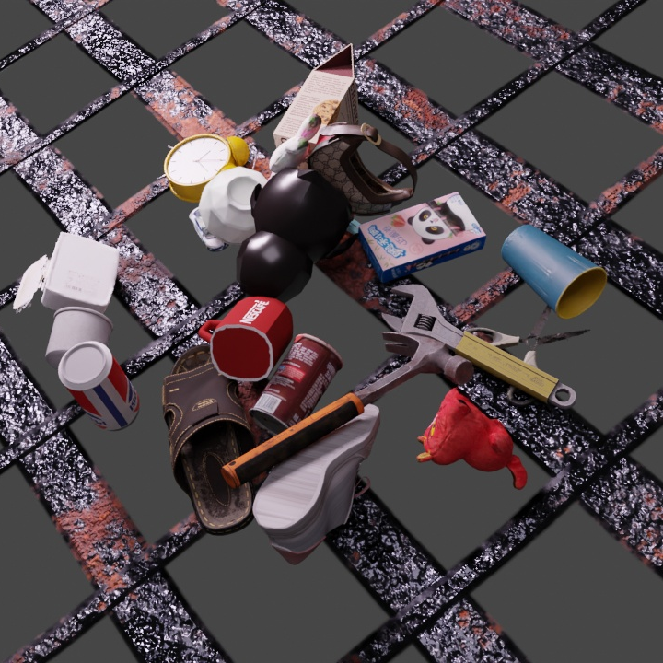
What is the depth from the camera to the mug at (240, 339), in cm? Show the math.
Edges: (198, 333), (293, 333)
Actual size parallel to the image plane ≈ 12.3 cm
Size in pixels = 293 - 198 = 95 px
Focal length ≈ 840 px
Distance = focal length · actual size / size in pixels = 840 · 12.3 / 95 = 108.8 cm
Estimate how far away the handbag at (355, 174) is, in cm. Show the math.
Edges: (325, 126), (399, 204)
Actual size parallel to the image plane ≈ 15.0 cm
Size in pixels = √((399 - 325)² + (204 - 126)²) = 108 px
Distance = focal length · actual size / size in pixels = 840 · 15.0 / 108 = 116.7 cm
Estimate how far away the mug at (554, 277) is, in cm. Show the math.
Edges: (502, 243), (596, 300)
Actual size parallel to the image plane ≈ 14.1 cm
Size in pixels = √((596 - 502)² + (300 - 243)²) = 110 px
Distance = focal length · actual size / size in pixels = 840 · 14.1 / 110 = 107.7 cm
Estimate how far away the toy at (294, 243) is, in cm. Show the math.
Edges: (327, 181), (241, 289)
Actual size parallel to the image plane ≈ 18.8 cm
Size in pixels = √((327 - 241)² + (289 - 181)²) = 138 px
Distance = focal length · actual size / size in pixels = 840 · 18.8 / 138 = 114.4 cm
